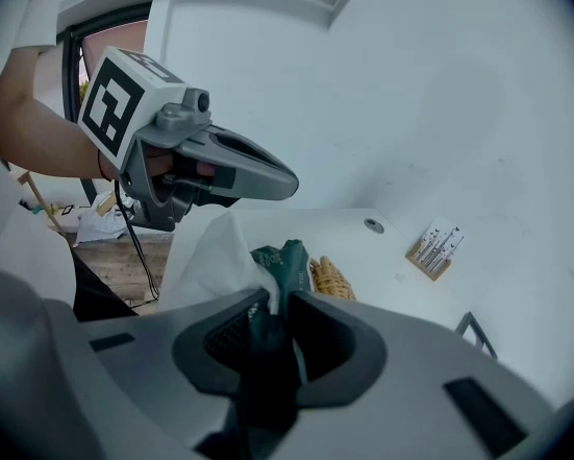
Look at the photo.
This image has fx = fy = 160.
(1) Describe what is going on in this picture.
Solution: A wide-angle camera looks along a gripper toward a white table, where the jaws are at a dark green item beside something white and something tan and woven-looking. On the left, a person holds a second grey hand-held gripper with a black-and-white square marker on it. A pale wall is behind the table, and part of a wooden floor shows at the left.
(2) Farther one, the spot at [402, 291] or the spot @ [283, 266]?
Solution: the spot at [402, 291]
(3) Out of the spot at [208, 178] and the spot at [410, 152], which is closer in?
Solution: the spot at [208, 178]
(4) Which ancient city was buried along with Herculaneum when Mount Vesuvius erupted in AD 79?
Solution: Pompeii
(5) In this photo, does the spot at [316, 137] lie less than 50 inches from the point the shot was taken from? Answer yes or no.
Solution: yes
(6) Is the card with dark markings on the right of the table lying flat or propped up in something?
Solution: It is propped up in a small brown holder.
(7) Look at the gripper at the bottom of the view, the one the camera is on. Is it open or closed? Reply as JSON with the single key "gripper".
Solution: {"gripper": "closed"}
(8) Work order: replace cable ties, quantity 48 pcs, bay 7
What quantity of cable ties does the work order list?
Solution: 48 pcs
